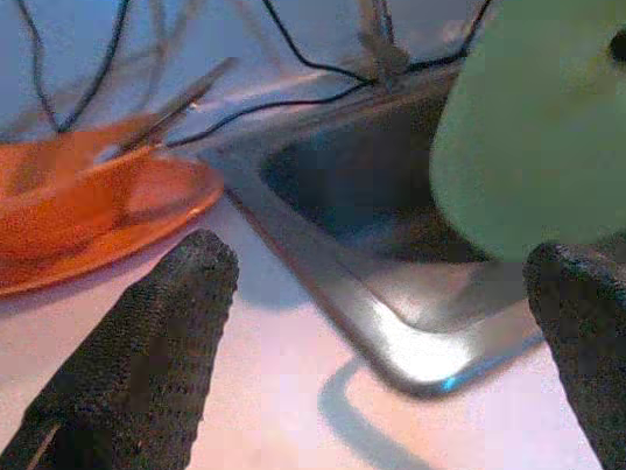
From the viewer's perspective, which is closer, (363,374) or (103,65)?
(363,374)

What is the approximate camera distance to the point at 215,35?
0.53 meters

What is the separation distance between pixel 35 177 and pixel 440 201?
347 mm

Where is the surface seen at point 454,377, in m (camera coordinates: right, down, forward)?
(0.053, 0.054, 0.175)

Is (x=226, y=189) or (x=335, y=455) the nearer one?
(x=335, y=455)

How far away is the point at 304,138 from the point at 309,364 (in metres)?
0.35

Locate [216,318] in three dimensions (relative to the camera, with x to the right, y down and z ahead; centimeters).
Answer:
(-1.8, 1.6, 9.1)

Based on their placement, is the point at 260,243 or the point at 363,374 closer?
the point at 363,374

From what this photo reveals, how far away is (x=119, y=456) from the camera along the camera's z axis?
61 millimetres

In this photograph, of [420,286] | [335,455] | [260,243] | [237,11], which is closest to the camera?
[335,455]

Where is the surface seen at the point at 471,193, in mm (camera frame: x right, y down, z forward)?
(130, -34, 377)

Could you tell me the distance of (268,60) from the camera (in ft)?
1.86

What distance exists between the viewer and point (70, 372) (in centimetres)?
6.4

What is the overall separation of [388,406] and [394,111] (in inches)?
17.25

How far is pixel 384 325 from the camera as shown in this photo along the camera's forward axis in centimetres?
20.7

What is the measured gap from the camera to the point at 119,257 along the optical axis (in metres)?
0.31

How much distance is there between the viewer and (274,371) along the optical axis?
0.20 metres

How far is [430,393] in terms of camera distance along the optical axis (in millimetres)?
174

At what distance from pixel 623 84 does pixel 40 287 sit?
14.72 inches

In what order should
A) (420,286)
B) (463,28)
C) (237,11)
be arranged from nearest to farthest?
(420,286) < (237,11) < (463,28)

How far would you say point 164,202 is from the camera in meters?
0.39

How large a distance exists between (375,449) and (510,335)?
0.235 feet

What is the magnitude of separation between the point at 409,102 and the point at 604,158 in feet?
1.01
